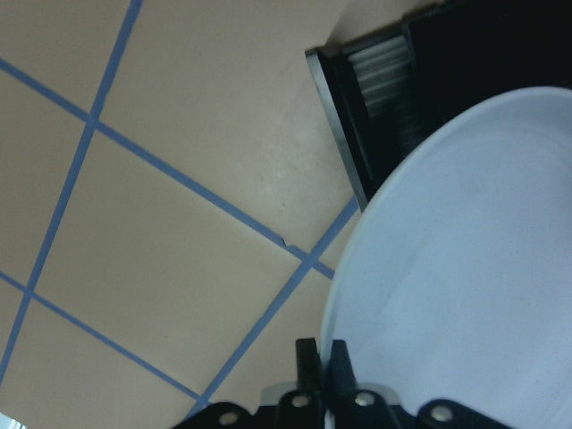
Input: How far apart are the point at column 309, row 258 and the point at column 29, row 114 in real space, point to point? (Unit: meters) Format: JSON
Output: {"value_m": 0.292}
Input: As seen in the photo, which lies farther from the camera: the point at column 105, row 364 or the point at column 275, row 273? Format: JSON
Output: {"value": "point at column 105, row 364"}
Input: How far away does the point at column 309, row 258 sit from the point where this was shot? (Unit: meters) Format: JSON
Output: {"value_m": 0.378}
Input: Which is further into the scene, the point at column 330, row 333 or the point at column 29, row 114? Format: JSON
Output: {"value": "point at column 29, row 114"}
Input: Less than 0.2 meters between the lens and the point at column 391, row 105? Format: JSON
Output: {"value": false}
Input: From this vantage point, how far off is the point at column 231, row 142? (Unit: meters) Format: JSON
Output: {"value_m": 0.353}
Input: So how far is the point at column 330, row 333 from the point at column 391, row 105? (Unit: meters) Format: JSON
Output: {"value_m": 0.205}
